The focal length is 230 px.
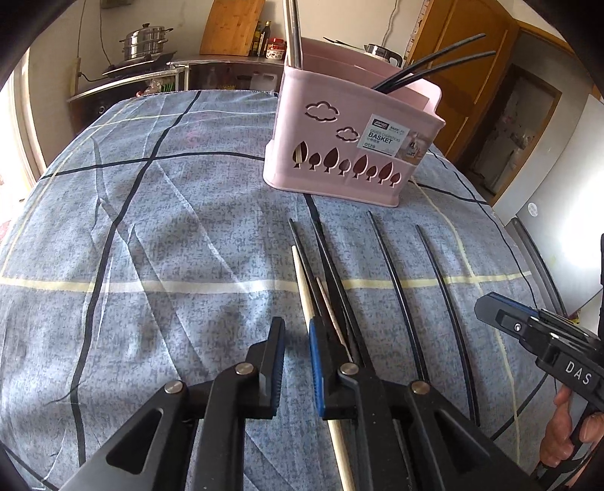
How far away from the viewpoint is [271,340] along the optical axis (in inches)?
3.81

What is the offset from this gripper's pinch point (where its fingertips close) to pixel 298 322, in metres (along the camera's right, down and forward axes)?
(0.000, -0.001, 0.002)

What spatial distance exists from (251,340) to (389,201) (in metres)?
0.192

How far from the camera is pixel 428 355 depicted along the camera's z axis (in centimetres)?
13.6

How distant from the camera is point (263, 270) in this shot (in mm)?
147

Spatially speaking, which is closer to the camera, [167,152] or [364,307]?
[364,307]

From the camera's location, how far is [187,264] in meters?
0.136

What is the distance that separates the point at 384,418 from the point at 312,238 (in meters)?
0.137

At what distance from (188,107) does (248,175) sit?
247 millimetres

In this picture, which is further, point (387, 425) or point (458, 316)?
point (458, 316)

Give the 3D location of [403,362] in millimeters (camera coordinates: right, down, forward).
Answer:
(68, 63, 131)

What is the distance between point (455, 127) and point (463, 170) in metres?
1.700

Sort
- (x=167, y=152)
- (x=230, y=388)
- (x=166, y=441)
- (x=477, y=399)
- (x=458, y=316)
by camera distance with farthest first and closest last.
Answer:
(x=167, y=152), (x=458, y=316), (x=477, y=399), (x=230, y=388), (x=166, y=441)

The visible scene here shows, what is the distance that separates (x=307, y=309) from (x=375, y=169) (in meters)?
0.147

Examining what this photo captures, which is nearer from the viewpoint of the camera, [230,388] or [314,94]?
[230,388]

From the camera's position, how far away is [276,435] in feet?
0.306

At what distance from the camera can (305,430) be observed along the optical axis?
9.8 centimetres

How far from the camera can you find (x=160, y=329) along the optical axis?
0.109 metres

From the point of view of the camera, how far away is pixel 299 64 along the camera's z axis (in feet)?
0.400

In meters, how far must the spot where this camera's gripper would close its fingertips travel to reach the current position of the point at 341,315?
0.028

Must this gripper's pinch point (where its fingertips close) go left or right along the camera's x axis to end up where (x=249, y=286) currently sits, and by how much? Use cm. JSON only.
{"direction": "left", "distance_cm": 3.0}

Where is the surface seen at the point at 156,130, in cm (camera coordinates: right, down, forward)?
(-19.1, -17.9, 22.9)

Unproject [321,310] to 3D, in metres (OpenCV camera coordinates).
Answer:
(0.014, 0.028, 0.140)

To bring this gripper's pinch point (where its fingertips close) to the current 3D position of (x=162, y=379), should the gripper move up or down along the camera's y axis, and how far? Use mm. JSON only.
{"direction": "down", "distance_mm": 25}

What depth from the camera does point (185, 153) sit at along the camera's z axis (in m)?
0.206

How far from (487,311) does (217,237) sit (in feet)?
0.654

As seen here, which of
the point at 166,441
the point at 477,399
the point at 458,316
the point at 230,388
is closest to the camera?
the point at 166,441
